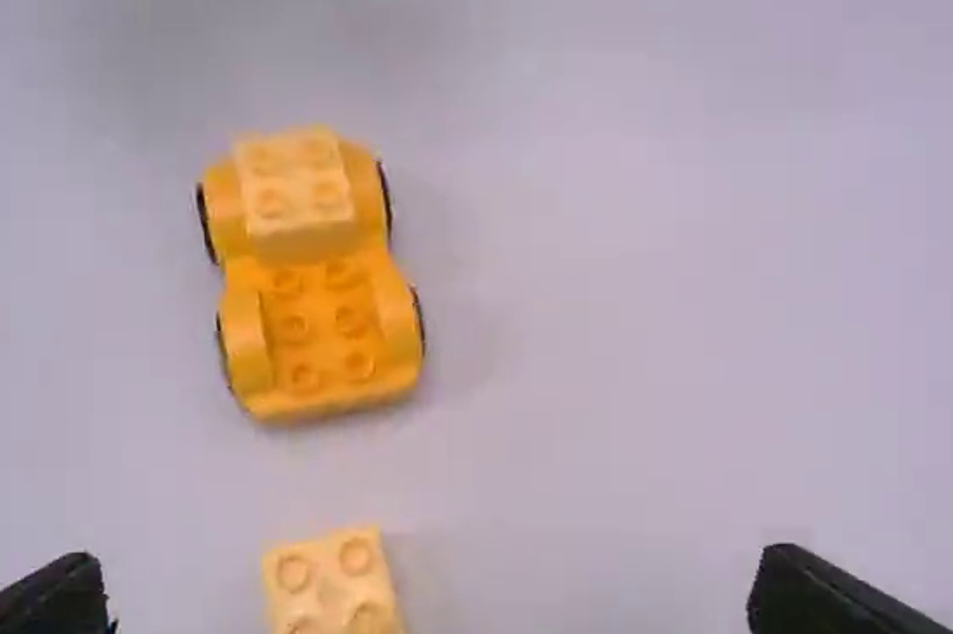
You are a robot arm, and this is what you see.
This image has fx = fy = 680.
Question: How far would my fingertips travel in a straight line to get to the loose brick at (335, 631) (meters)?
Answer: approx. 0.085 meters

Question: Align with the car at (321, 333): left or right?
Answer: left

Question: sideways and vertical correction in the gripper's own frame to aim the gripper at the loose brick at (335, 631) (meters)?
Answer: 0.024 meters to the left, then 0.066 meters down

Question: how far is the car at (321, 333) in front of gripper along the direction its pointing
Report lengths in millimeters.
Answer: approx. 109 millimeters

